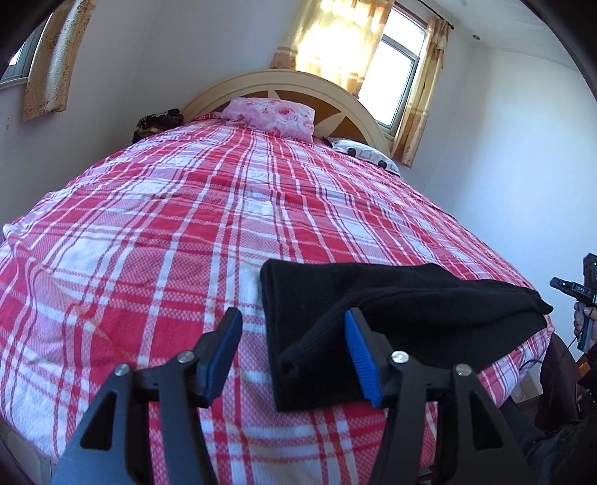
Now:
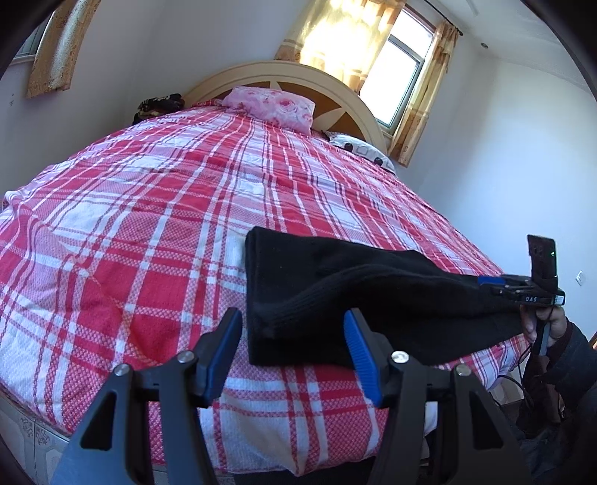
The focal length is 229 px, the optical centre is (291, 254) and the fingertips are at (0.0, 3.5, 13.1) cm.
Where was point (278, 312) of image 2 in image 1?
[298, 347]
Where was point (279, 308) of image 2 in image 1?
[299, 342]
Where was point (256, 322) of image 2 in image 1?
[279, 366]
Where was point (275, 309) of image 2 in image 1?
[295, 345]
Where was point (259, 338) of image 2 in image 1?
[284, 383]
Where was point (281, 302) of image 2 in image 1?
[301, 336]
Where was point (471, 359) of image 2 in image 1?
[492, 370]
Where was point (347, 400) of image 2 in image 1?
[376, 434]
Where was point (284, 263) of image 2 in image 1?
[304, 297]
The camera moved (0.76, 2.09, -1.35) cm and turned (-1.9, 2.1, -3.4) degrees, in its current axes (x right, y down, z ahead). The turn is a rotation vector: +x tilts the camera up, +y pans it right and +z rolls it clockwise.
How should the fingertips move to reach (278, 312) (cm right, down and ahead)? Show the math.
Same point in image 1: (298, 347)
Lens distortion: too large to triangulate
Depth by eye ≈ 14.5 cm
Right of the camera = (x − centre x) × depth / focal length = (278 − 291) × 14.5 / 229 = -0.8 cm
Down from the camera = (y − centre y) × depth / focal length = (312 − 254) × 14.5 / 229 = 3.7 cm
From the fingertips = (right, down, depth) − fingertips = (-0.8, 3.7, 14.5) − (0.0, 3.5, 13.1) = (-0.8, 0.2, 1.4) cm
Is that point where the fingertips would close? maybe
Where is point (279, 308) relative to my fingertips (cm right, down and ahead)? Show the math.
Same point in image 1: (299, 342)
Lens distortion: too large to triangulate
Depth by eye ≈ 14.9 cm
Right of the camera = (x − centre x) × depth / focal length = (279 − 291) × 14.9 / 229 = -0.8 cm
Down from the camera = (y − centre y) × depth / focal length = (308 − 254) × 14.9 / 229 = 3.5 cm
From the fingertips = (right, down, depth) − fingertips = (-0.8, 3.5, 14.9) − (0.0, 3.5, 13.1) = (-0.8, 0.0, 1.8) cm
Is that point where the fingertips would close? no
